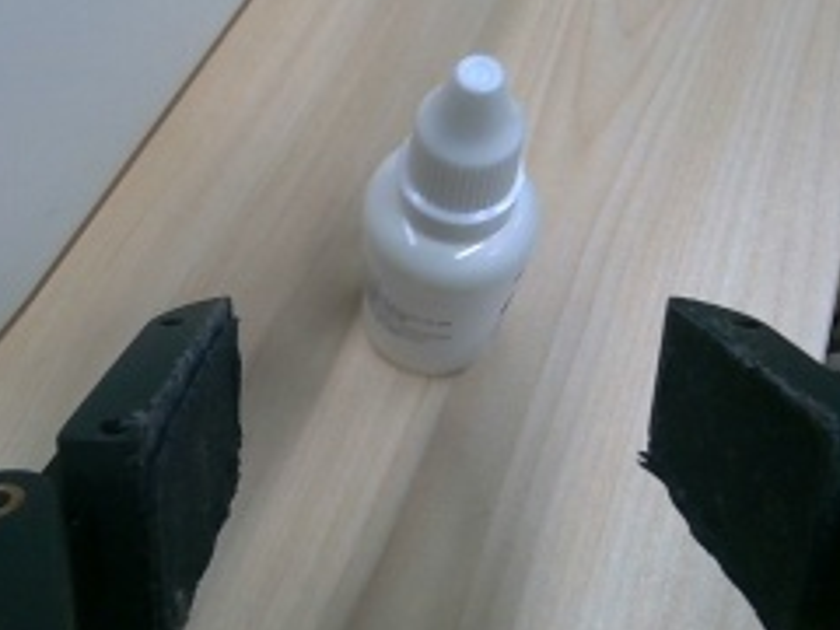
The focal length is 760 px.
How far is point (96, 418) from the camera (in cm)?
7.2
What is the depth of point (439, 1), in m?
0.217
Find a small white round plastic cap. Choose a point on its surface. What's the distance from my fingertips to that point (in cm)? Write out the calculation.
Where the fingertips would meet: pixel (446, 352), depth ≈ 11.4 cm
Small white round plastic cap: pixel (467, 141), depth ≈ 10.8 cm
Ahead = object depth − fingertip depth = 10.8 − 11.4 = -0.6 cm
Right of the fingertips ≈ 0.3 cm
Down from the fingertips ≈ -3.0 cm
Straight-line distance = √(ahead² + right² + down²) = √((-0.6)² + 0.3² + (-3.0)²) = 3.1 cm
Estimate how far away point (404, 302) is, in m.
0.141
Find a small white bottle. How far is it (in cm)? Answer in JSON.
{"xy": [449, 194], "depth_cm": 11.6}
